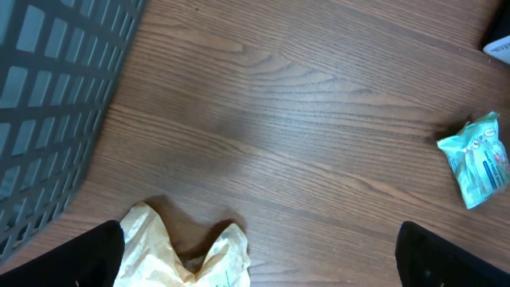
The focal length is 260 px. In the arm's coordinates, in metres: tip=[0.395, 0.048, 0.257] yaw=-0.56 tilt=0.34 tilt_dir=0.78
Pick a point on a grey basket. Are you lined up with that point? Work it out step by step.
Grey basket: at (66, 37)
Spot straight below the gripper: (241, 145)
Offset right in the picture ≈ -0.128 m
Offset up in the picture ≈ 0.099 m
Picture right, in the arm's axes = (cos(yaw), sin(yaw)) = (cos(-0.56), sin(-0.56)) = (0.847, -0.531)
Picture up, in the arm's axes = (-sin(yaw), cos(yaw)) = (0.531, 0.847)
Move = offset right × picture right + offset up × picture up = -0.128 × (0.847, -0.531) + 0.099 × (0.531, 0.847) = (-0.056, 0.152) m
Goal = tip + move = (0.395, 0.048) + (-0.056, 0.152) = (0.339, 0.200) m
Length of the move = √((-0.056)² + 0.152²) = 0.162 m
Lined up (within 0.02 m)? 0.162 ≥ 0.02, so no
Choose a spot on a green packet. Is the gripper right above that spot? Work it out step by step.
Green packet: at (473, 148)
Spot straight below the gripper: (241, 145)
Offset right in the picture ≈ 0.312 m
Offset up in the picture ≈ -0.001 m
Picture right, in the arm's axes = (cos(yaw), sin(yaw)) = (cos(-0.56), sin(-0.56)) = (0.847, -0.531)
Picture up, in the arm's axes = (-sin(yaw), cos(yaw)) = (0.531, 0.847)
Move = offset right × picture right + offset up × picture up = 0.312 × (0.847, -0.531) + (-0.001) × (0.531, 0.847) = (0.264, -0.167) m
Goal = tip + move = (0.395, 0.048) + (0.264, -0.167) = (0.659, -0.119) m
Length of the move = √(0.264² + (-0.167)²) = 0.312 m
Lined up (within 0.02 m)? 0.312 ≥ 0.02, so no
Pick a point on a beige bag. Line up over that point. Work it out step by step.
Beige bag: at (151, 266)
Spot straight below the gripper: (241, 145)
Offset right in the picture ≈ -0.110 m
Offset up in the picture ≈ -0.140 m
Picture right, in the arm's axes = (cos(yaw), sin(yaw)) = (cos(-0.56), sin(-0.56)) = (0.847, -0.531)
Picture up, in the arm's axes = (-sin(yaw), cos(yaw)) = (0.531, 0.847)
Move = offset right × picture right + offset up × picture up = -0.110 × (0.847, -0.531) + (-0.140) × (0.531, 0.847) = (-0.168, -0.060) m
Goal = tip + move = (0.395, 0.048) + (-0.168, -0.060) = (0.227, -0.012) m
Length of the move = √((-0.168)² + (-0.060)²) = 0.178 m
Lined up before the move (within 0.02 m)? 0.178 ≥ 0.02, so no
